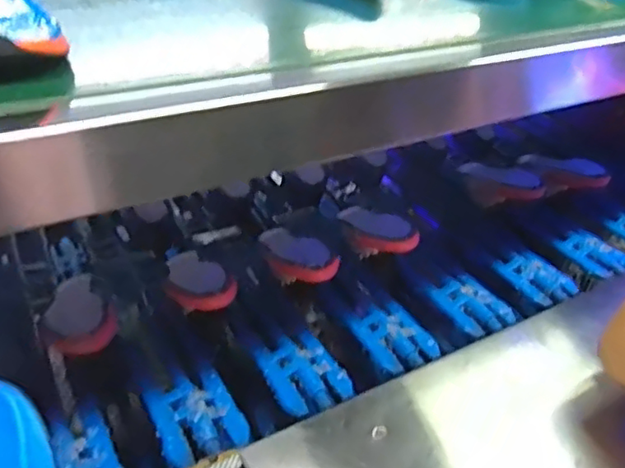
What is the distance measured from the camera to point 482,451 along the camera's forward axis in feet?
2.40

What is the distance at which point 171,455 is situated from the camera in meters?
0.71

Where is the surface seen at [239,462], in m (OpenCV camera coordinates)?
(-0.073, 0.236, 0.666)

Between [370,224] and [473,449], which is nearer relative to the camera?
[473,449]

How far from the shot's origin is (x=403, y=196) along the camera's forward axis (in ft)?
4.17

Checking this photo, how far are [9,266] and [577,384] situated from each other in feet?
2.57

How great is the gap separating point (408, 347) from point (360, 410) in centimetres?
15.0

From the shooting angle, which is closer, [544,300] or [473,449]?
[473,449]

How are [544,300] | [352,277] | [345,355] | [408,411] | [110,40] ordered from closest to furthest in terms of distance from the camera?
[110,40] < [408,411] < [544,300] < [352,277] < [345,355]

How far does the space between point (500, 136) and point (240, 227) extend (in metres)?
0.58

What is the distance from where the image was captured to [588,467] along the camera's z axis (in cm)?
69.0

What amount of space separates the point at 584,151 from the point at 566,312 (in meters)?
0.71

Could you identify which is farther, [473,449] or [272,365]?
[272,365]

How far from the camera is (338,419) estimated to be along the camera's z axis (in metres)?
0.71

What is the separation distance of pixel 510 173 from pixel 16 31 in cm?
79.5

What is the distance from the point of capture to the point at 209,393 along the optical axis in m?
0.79

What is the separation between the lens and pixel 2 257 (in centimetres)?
93.2

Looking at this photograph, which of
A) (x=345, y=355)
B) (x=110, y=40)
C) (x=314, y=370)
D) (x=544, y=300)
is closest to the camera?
(x=110, y=40)

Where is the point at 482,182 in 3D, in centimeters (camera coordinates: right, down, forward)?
(30.8, -9.3, 108.1)

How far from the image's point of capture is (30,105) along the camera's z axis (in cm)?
51.2

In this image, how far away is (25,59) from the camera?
510mm

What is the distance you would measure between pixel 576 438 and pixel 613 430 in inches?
2.40

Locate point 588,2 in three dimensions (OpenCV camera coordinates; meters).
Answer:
(0.466, -0.392, 0.981)
